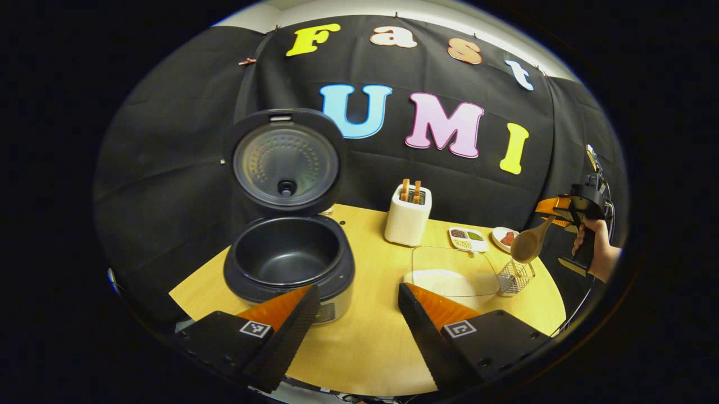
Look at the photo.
Identify the one closer to the camera: the surface at (428, 306) or the surface at (424, 283).
[A] the surface at (424, 283) [B] the surface at (428, 306)
Answer: B
Estimate depth: the surface at (271, 261).
[A] 74.7 cm [B] 35.8 cm [C] 325.4 cm [D] 155.9 cm
Answer: B
Estimate how far from the lens the surface at (269, 313) is.
[A] 3.0 cm [B] 8.4 cm [C] 1.8 cm [D] 5.1 cm
Answer: B
depth from camera for the surface at (254, 196)
[A] 66.3 cm [B] 16.8 cm [C] 33.3 cm
Answer: C
